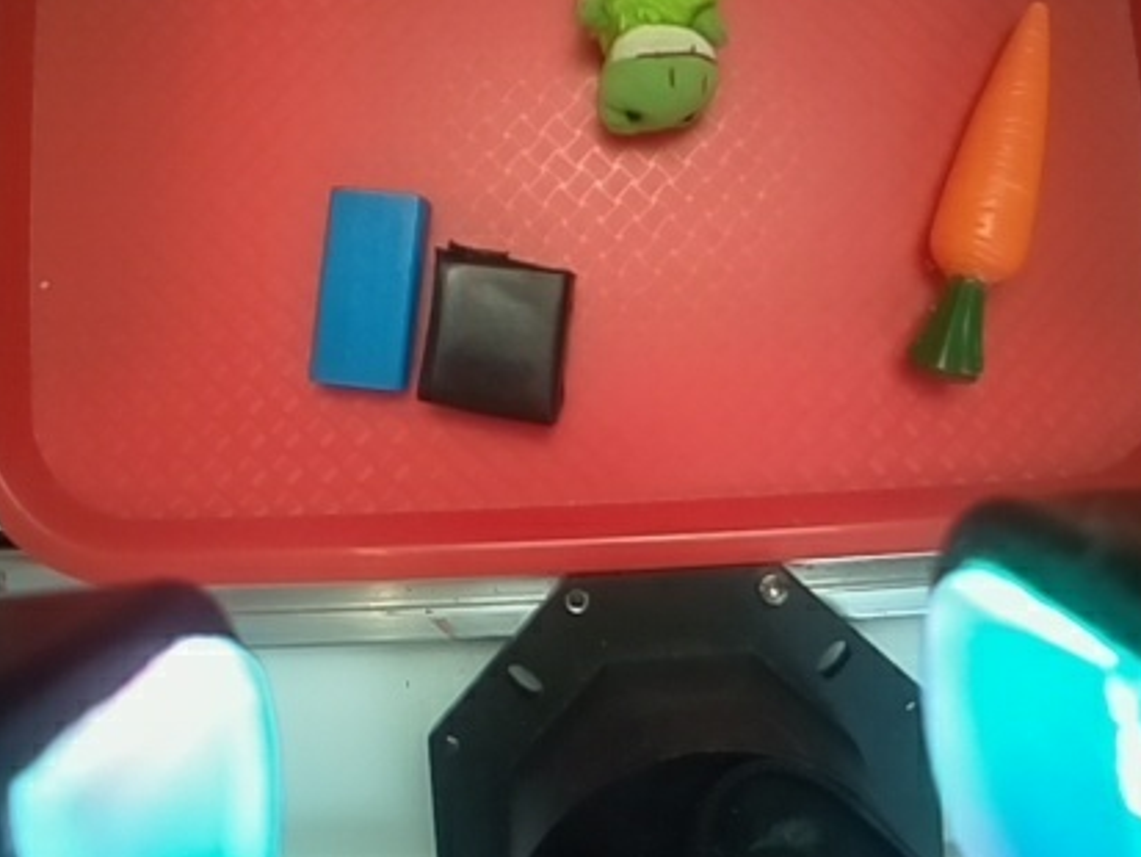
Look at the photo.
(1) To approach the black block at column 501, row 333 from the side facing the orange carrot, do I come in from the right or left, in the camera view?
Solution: right
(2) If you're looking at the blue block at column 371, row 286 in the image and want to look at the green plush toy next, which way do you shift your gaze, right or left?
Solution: right
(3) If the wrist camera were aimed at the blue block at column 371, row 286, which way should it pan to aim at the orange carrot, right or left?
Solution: right
